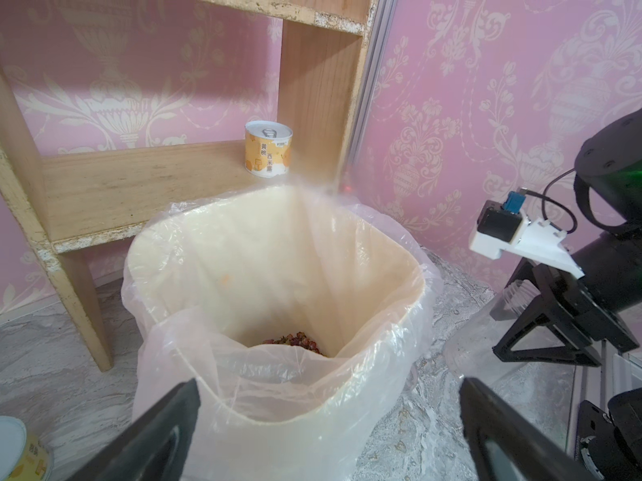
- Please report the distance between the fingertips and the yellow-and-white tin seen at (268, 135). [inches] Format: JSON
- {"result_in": 15.2}
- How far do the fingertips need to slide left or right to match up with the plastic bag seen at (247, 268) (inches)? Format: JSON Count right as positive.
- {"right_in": -4.0}
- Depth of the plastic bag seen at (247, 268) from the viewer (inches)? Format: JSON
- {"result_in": 13.4}
